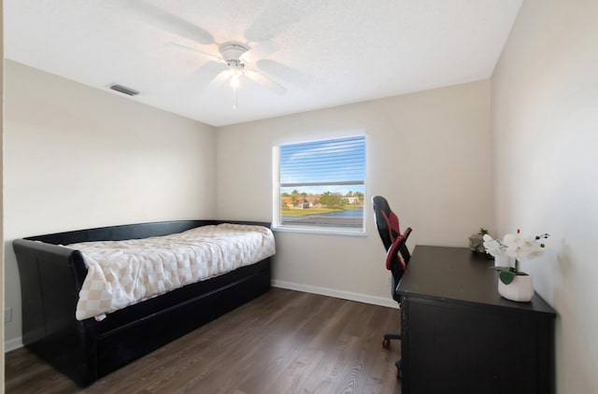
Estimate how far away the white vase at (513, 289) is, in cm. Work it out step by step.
Opposite edges: (497, 287), (533, 287)
Physical size ≈ 16.0 cm
Size in pixels = 533 − 497 = 36 px
Focal length ≈ 260 px
Distance from the camera = focal length × physical size ÷ size in pixels = 260 × 16.0 ÷ 36 = 115.6 cm
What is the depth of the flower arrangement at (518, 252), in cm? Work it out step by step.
Opposite edges: (482, 238), (548, 238)
Physical size ≈ 28.5 cm
Size in pixels = 548 − 482 = 66 px
Distance from the camera = focal length × physical size ÷ size in pixels = 260 × 28.5 ÷ 66 = 112.3 cm
